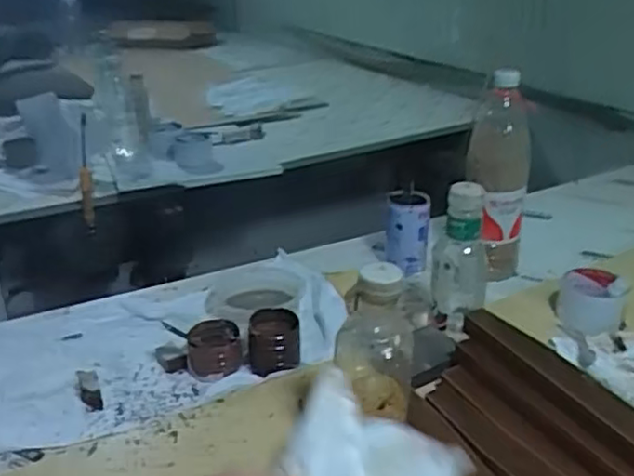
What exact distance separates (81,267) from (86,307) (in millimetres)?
516

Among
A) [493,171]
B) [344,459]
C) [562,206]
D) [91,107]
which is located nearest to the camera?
[344,459]

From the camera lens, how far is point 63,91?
150.1cm

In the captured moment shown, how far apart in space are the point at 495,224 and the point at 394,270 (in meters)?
0.447

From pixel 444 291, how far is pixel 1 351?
57.6 cm

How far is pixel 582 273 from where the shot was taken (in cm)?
89.5

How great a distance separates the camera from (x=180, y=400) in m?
0.754

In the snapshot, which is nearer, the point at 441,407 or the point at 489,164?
the point at 441,407

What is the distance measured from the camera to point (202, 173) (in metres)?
1.366

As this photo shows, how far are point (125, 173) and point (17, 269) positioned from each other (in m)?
0.334

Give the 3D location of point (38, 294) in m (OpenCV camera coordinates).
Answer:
(-0.630, 0.127, 1.483)

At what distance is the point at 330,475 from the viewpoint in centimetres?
54.6

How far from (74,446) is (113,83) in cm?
92.6

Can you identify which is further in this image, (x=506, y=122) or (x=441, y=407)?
(x=506, y=122)

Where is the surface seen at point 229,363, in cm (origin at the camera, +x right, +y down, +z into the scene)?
(-10.5, 15.0, 78.4)

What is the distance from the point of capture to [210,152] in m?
1.544

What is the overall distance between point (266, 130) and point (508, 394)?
118.7cm

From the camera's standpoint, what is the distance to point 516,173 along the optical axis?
1009 millimetres

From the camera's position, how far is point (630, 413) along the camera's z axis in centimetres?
61.8

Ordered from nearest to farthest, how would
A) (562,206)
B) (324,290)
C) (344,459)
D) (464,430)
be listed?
(344,459) < (464,430) < (324,290) < (562,206)

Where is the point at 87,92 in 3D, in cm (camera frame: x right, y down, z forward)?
(-51.0, -32.4, 145.8)

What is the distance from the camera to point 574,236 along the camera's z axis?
1.199m

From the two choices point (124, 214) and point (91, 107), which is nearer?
point (124, 214)
